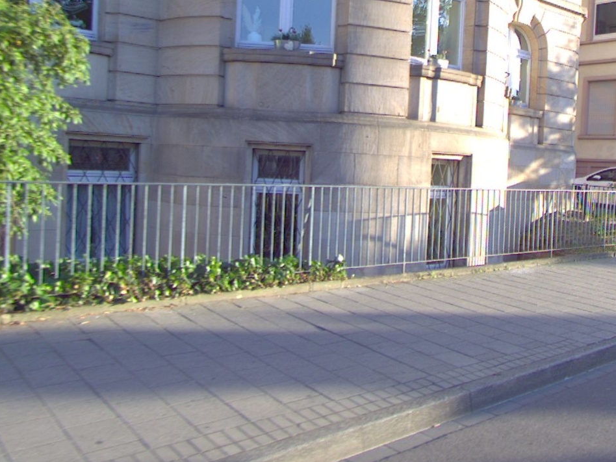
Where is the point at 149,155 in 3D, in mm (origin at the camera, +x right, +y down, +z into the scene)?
(-2336, -1075, 9558)

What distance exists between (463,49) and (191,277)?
6657 mm

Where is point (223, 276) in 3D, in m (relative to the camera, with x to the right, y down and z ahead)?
(-0.81, 0.42, 6.30)

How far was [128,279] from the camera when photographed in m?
5.81

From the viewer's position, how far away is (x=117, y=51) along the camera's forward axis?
9.13 metres

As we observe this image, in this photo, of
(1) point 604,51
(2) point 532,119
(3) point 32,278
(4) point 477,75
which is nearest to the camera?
(3) point 32,278

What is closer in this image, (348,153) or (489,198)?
(348,153)

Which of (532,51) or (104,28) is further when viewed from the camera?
(532,51)

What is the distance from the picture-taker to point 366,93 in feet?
29.8

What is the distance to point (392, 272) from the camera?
765cm

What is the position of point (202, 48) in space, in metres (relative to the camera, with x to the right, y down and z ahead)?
(-1.48, -2.48, 9.02)

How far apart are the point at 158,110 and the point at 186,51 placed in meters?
0.94

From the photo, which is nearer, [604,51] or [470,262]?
[470,262]

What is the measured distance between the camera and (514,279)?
8.08 meters

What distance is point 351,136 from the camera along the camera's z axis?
9054 mm

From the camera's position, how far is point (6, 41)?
5.03 m

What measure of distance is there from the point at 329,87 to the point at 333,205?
1616 millimetres

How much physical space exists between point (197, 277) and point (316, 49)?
4.08 m

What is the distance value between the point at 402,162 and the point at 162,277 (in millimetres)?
4572

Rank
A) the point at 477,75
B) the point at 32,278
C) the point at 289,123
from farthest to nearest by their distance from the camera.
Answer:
the point at 477,75
the point at 289,123
the point at 32,278

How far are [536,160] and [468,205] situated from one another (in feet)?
19.8

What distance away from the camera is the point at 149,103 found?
374 inches

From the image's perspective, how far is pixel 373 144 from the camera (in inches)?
360
